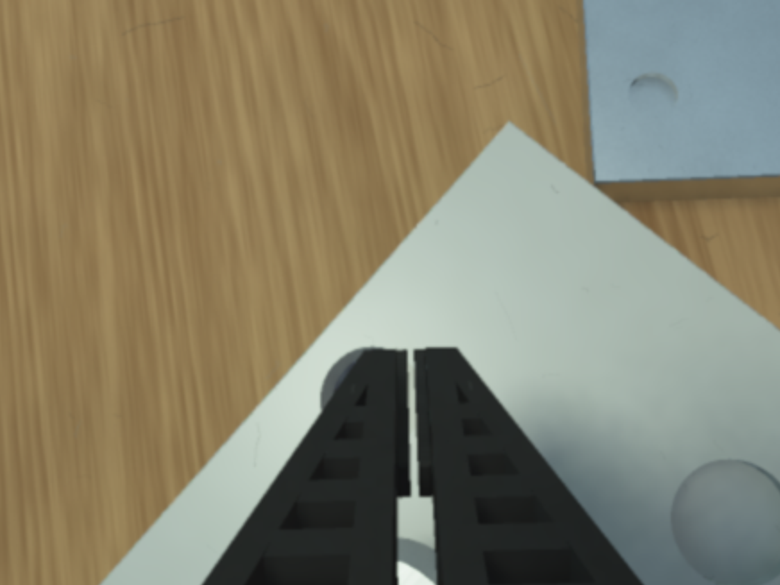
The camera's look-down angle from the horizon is 78°.
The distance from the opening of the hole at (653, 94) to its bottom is 0.3 centimeters.
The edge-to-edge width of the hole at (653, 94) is 1.3 centimeters.
